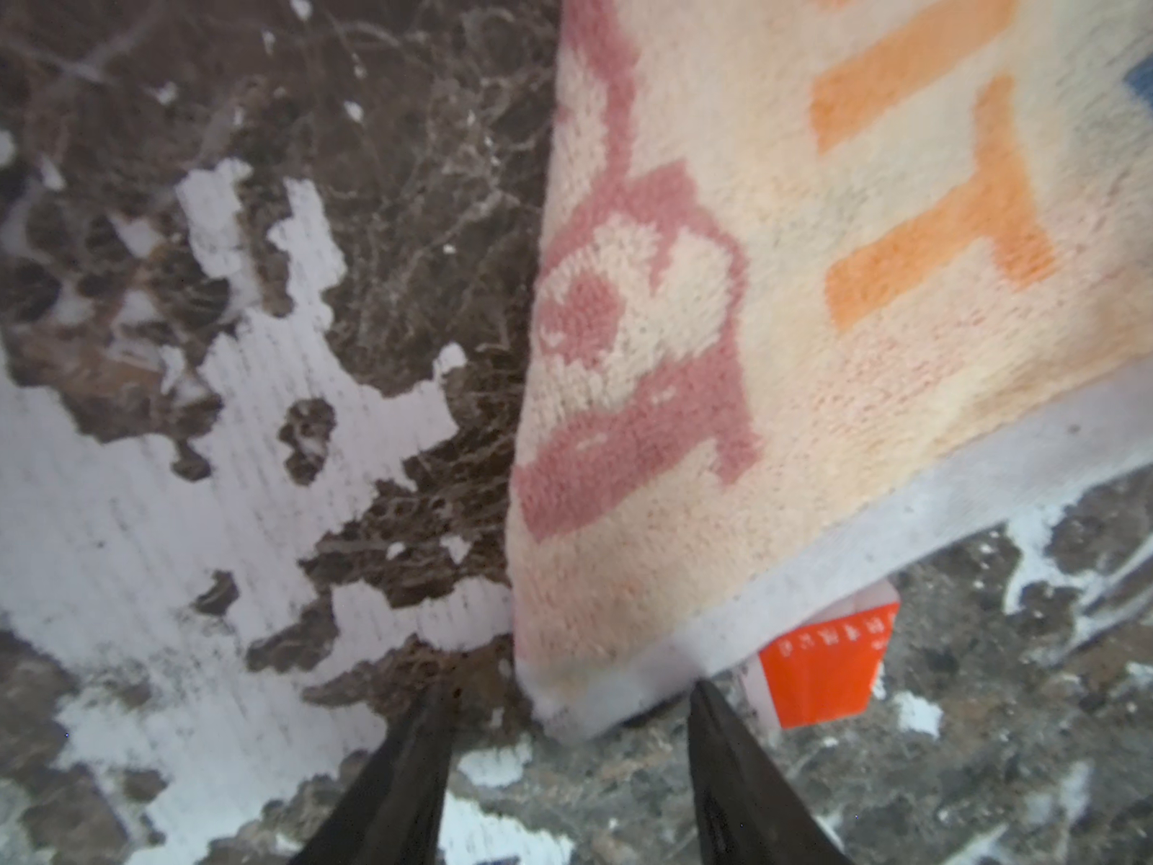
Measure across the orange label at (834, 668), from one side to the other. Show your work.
Real span ≈ 2.3 cm
Edges: (768, 686), (882, 656)
Apparent span = √((882 - 768)² + (686 - 656)²) = 118 px
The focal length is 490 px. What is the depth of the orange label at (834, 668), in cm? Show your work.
Distance = focal length · real span / apparent span = 490 · 2.3 / 118 = 9.6 cm
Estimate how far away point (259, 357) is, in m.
0.082
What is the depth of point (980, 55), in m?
0.077
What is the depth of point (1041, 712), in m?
0.112
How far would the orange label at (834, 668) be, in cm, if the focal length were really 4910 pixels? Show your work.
Distance = focal length · real span / apparent span = 4910 · 2.3 / 118 = 95.7 cm
